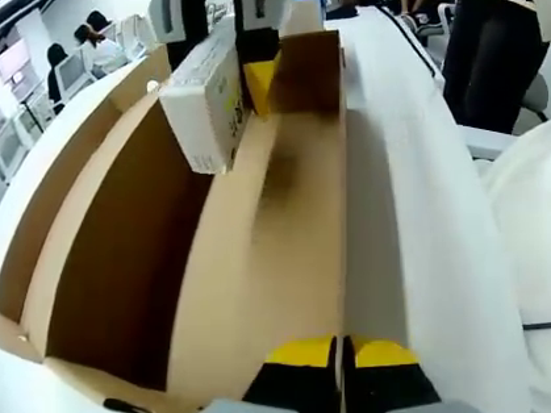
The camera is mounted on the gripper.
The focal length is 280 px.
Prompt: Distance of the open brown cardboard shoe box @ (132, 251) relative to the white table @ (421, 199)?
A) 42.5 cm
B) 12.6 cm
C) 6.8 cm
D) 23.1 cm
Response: D) 23.1 cm

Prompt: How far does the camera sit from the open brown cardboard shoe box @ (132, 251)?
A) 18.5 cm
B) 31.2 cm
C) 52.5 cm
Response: A) 18.5 cm

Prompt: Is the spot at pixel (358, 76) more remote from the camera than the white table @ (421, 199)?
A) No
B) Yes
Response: B) Yes

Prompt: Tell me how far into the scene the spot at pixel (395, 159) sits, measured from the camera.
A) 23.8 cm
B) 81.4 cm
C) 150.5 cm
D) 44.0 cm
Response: A) 23.8 cm

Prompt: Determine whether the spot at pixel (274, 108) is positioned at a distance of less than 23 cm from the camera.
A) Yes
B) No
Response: B) No

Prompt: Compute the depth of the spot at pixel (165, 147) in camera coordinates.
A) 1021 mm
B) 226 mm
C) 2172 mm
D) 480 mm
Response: B) 226 mm

